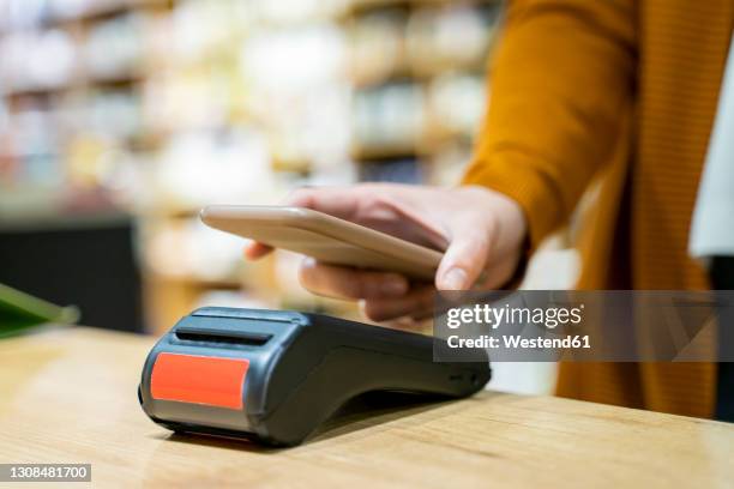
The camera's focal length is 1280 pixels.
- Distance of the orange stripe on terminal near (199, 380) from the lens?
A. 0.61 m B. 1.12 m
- A. 0.61 m
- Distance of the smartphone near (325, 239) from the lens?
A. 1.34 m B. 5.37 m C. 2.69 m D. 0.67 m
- D. 0.67 m
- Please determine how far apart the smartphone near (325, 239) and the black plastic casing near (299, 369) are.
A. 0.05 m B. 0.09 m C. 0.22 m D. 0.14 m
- B. 0.09 m
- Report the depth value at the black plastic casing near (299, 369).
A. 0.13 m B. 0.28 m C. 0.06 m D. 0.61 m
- D. 0.61 m
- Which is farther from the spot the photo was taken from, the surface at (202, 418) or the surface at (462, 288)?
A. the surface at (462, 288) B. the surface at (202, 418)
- A. the surface at (462, 288)
